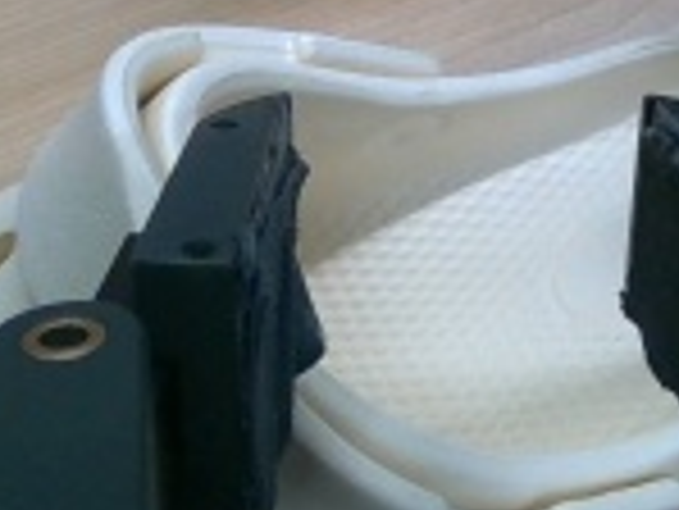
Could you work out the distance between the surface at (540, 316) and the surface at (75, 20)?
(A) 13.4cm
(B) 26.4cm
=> A
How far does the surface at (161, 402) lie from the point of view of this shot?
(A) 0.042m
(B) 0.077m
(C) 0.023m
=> B
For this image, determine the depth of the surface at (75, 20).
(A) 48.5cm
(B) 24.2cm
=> B
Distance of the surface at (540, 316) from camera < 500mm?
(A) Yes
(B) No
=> A
